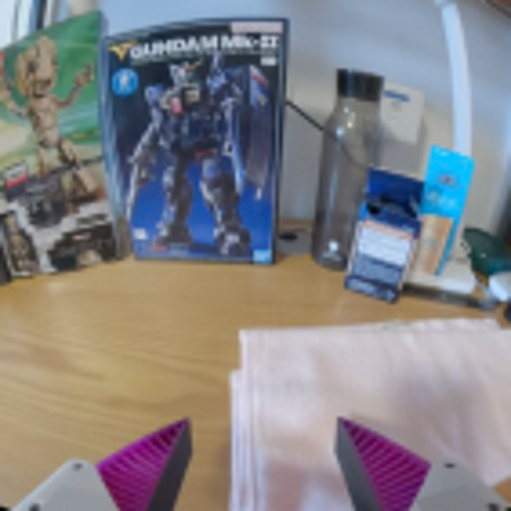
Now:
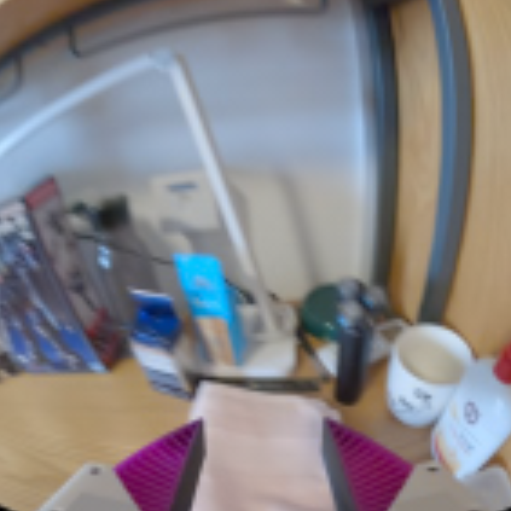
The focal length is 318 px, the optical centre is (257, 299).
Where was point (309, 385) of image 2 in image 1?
[486, 306]
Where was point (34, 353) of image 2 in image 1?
[169, 226]
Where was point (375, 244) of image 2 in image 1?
[508, 206]
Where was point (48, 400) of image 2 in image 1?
[183, 291]
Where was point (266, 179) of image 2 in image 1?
[447, 120]
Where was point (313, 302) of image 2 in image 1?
[471, 238]
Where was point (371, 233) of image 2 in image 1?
[506, 196]
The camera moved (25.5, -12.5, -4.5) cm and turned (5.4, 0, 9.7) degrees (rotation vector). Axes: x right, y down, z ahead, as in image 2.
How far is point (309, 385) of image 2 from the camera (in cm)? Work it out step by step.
In image 1: (486, 306)
Lens distortion: too large to triangulate
Depth by eye ≈ 40.9 cm
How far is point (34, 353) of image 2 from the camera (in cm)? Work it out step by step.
In image 1: (169, 226)
Lens distortion: too large to triangulate
Depth by eye ≈ 43.0 cm
